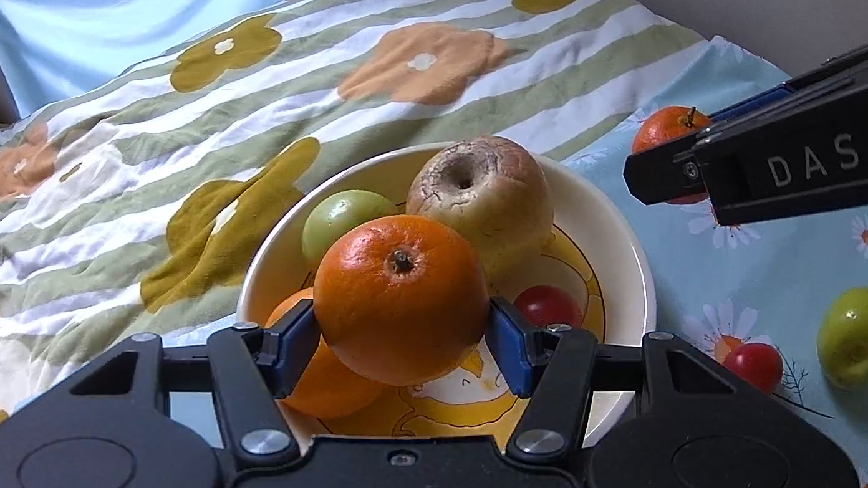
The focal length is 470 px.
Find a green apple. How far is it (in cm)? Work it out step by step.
Pixel: (346, 210)
Endpoints: (302, 245), (379, 194)
Span in pixels = sqrt((379 - 302)^2 + (245 - 194)^2) = 92 px
Physical span ≈ 4.7 cm
Distance from the camera = focal length * physical span / span in pixels = 470 * 4.7 / 92 = 24.0 cm
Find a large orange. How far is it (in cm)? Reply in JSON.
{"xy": [401, 300], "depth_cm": 12.5}
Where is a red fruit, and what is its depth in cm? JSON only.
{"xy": [754, 363], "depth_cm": 15.9}
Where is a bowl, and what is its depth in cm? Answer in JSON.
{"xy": [595, 258], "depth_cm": 22.9}
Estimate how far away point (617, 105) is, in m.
0.586
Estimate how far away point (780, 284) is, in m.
0.202
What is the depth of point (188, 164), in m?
0.714
